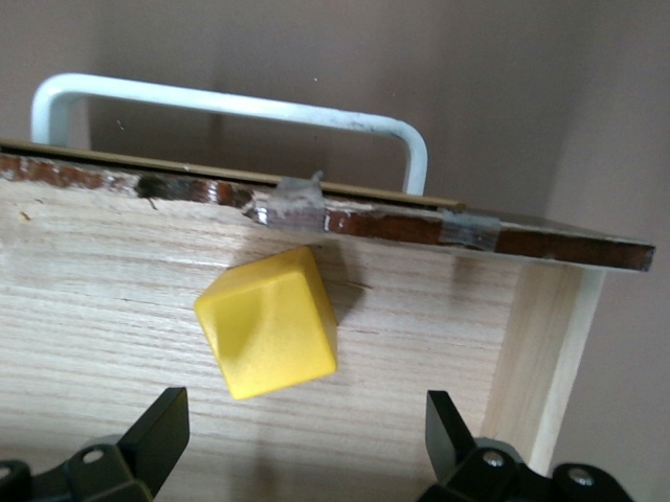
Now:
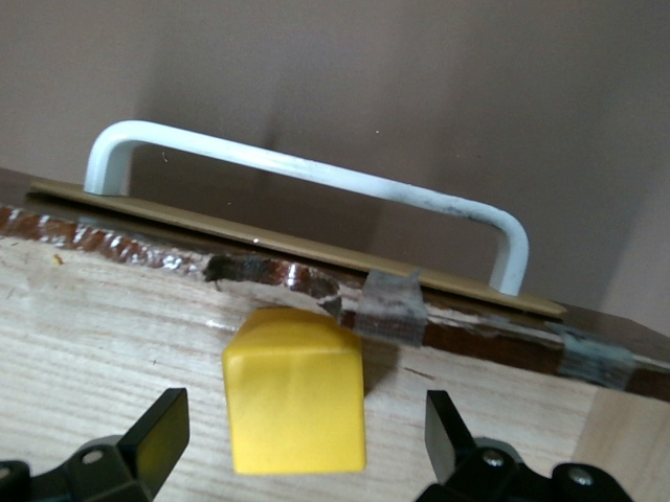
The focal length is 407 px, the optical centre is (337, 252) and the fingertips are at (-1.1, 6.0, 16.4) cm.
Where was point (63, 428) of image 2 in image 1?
[53, 368]
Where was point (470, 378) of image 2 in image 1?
[404, 283]
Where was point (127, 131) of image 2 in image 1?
[63, 84]
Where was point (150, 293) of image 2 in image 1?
[111, 238]
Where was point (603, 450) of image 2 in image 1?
[521, 330]
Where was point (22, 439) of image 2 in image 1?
[19, 381]
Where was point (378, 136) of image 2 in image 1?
[317, 83]
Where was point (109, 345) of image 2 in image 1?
[83, 289]
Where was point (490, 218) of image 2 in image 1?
[389, 127]
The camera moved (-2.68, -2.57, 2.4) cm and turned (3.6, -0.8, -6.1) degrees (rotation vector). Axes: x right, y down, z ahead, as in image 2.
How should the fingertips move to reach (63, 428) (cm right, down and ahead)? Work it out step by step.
Same point in image 1: (53, 368)
Lens distortion: small
Corrected for the turn = (53, 368) rotated by (-3.6, 0.8, 6.1) degrees = (44, 364)
Shift in y = 364 − 428 = -64 px
Pixels from centre = 364 − 252 = 112 px
Depth = (focal length × move down − pixels from centre × move ahead) / shift = (407 × (-2.57) − 112 × 2.4) / (-64) = (-1045.99 − 268.8) / (-64) = -1314.79 / (-64) = 20.5 cm
Right of the camera ≈ -14.0 cm
Down from the camera ≈ 9.0 cm
Offset = (right, down, depth) − fingertips = (-14.0, 9.0, 20.5) − (-1.1, 6.0, 16.4) = (-12.9, 3.0, 4.1) cm
Would closing now pinch that exact spot? no
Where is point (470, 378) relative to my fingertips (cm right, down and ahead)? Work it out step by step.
Same point in image 1: (404, 283)
Lens distortion: small
Corrected for the turn = (404, 283) rotated by (-3.6, 0.8, 6.1) degrees = (405, 316)
Shift in x = 405 − 470 = -65 px
Pixels from centre = 405 − 337 = 68 px
Depth = (focal length × move right − pixels from centre × move ahead) / shift = (407 × (-2.68) − 68 × 2.4) / (-65) = (-1090.76 − 163.2) / (-65) = -1253.96 / (-65) = 19.3 cm
Right of the camera = (x − centre x) × depth / focal length = (470 − 337) × 19.3 / 407 = 6.3 cm
Down from the camera = (y − centre y) × depth / focal length = (378 − 252) × 19.3 / 407 = 6.0 cm
Offset = (right, down, depth) − fingertips = (6.3, 6.0, 19.3) − (-1.1, 6.0, 16.4) = (7.4, 0.0, 2.9) cm
Would closing now pinch that exact spot? no
